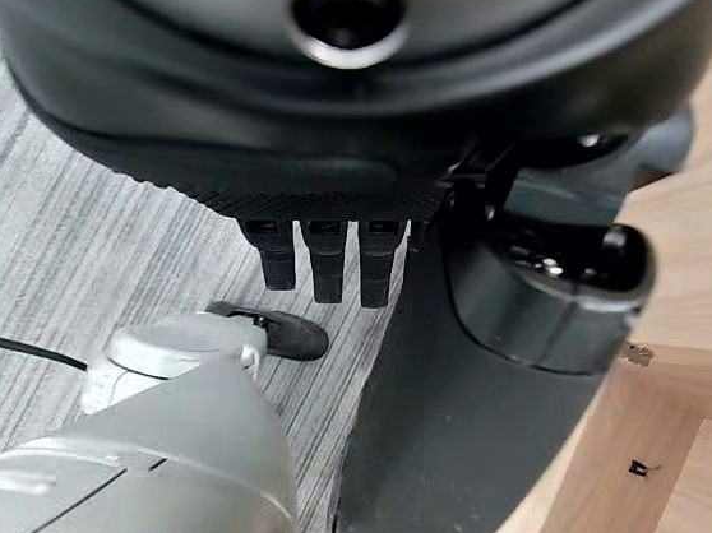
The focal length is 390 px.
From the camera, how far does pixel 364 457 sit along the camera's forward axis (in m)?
0.079

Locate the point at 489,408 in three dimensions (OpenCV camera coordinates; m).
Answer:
(0.021, 0.023, 0.060)

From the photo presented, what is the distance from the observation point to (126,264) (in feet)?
1.801

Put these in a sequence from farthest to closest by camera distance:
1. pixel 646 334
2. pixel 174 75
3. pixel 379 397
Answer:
pixel 646 334 > pixel 379 397 > pixel 174 75

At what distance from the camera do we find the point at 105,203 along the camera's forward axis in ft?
1.793

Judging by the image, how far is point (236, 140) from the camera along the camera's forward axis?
0.057m

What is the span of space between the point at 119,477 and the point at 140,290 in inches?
19.19

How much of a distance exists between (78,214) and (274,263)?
0.518 m

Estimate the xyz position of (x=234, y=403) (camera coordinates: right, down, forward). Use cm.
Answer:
(-6.4, 7.2, 20.2)

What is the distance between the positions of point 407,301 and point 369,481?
1.65 inches

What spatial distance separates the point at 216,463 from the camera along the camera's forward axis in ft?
0.470

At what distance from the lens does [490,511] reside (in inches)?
2.81

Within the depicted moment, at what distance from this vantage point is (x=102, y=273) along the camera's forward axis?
1.785 feet

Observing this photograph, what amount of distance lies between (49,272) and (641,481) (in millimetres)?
939

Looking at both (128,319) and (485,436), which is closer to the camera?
(485,436)

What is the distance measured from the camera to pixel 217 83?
0.050m

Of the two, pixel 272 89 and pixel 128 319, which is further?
pixel 128 319

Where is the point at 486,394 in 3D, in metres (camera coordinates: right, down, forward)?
(0.020, 0.020, 0.059)

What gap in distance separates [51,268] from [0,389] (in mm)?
177

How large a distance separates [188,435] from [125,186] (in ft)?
1.644

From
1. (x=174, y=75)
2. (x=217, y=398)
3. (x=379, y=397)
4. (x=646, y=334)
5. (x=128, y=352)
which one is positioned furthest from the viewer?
(x=646, y=334)

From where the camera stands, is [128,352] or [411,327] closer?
[411,327]

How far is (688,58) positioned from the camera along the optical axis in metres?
0.048
